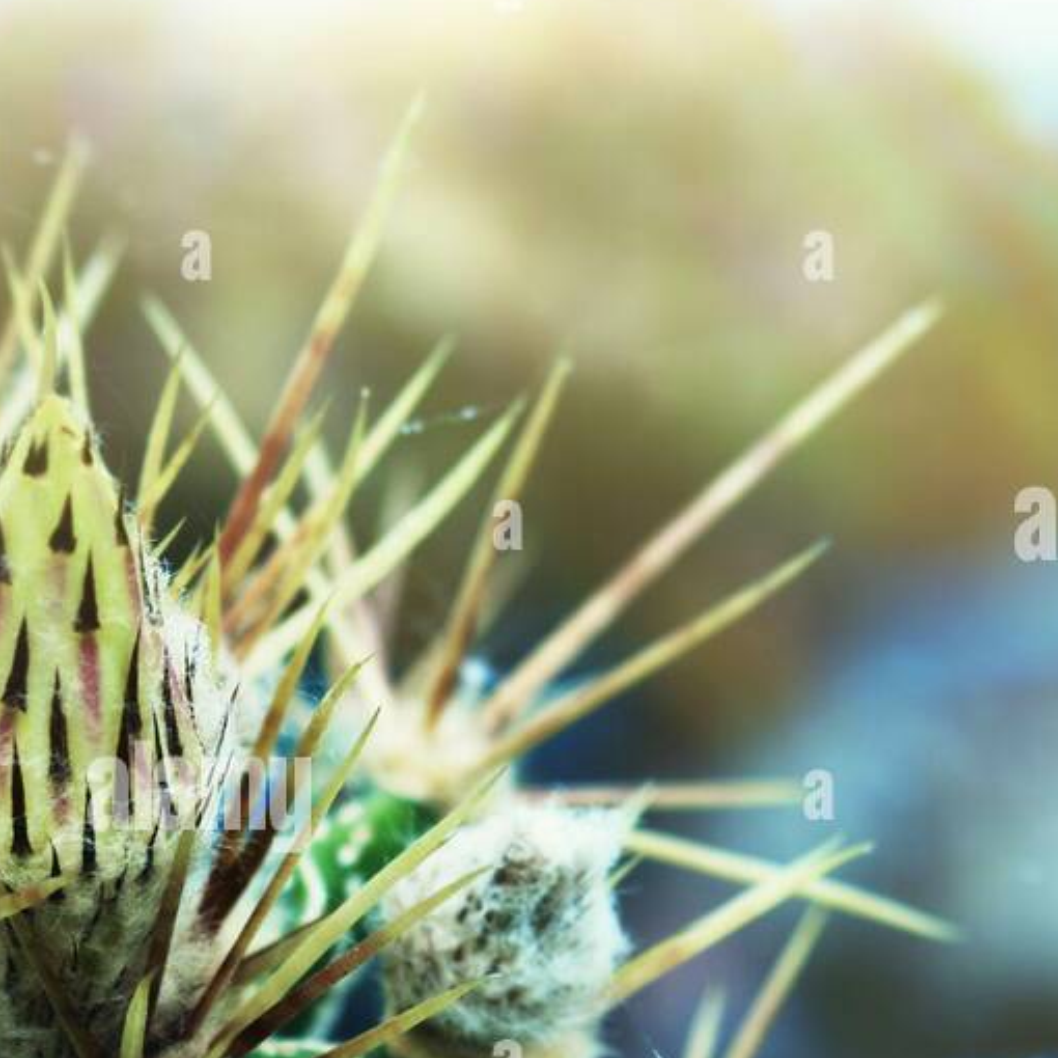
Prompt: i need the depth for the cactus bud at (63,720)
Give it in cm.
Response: 11.2 cm

